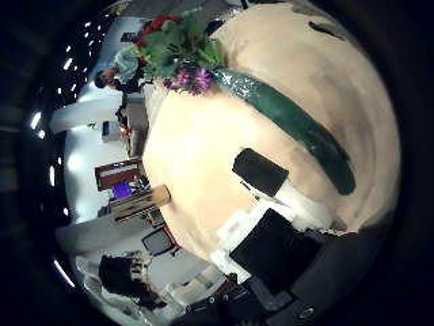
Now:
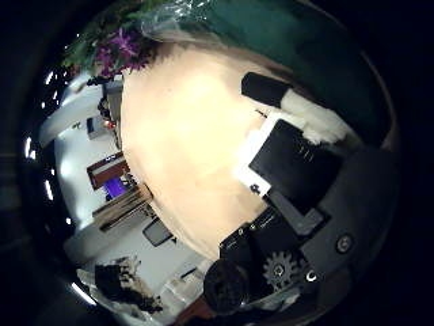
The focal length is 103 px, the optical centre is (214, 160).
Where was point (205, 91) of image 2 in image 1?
[241, 123]
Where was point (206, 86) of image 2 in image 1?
[242, 121]
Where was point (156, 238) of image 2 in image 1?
[154, 248]
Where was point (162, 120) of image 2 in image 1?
[207, 134]
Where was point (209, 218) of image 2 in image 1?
[230, 204]
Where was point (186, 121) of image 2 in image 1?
[227, 137]
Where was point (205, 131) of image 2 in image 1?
[238, 143]
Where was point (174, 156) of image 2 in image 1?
[212, 158]
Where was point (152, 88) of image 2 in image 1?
[201, 113]
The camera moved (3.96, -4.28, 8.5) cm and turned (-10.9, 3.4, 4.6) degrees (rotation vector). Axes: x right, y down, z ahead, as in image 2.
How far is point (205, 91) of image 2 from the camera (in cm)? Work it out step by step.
In image 1: (241, 123)
Lens distortion: too large to triangulate
Depth ~ 8.0 cm
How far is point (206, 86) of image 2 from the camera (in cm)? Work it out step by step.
In image 1: (242, 121)
Lens distortion: too large to triangulate
Depth ~ 7.7 cm
